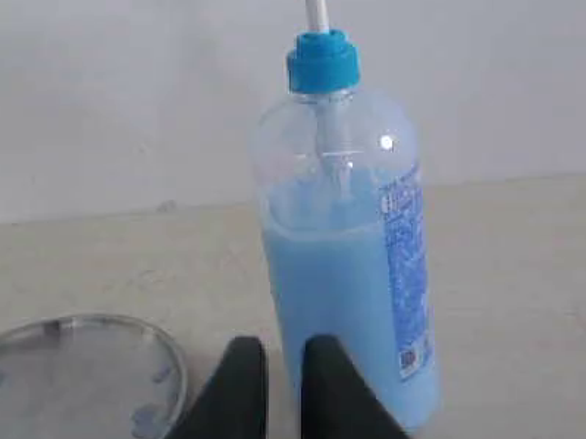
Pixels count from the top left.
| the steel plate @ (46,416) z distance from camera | 487 millimetres |
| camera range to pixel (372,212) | 348 millimetres |
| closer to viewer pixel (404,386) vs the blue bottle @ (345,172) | the blue bottle @ (345,172) |
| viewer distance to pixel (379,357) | 385 millimetres |
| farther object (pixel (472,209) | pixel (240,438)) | pixel (472,209) |
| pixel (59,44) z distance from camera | 686 millimetres |
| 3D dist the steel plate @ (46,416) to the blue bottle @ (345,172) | 282 millimetres |
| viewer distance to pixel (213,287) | 604 millimetres |
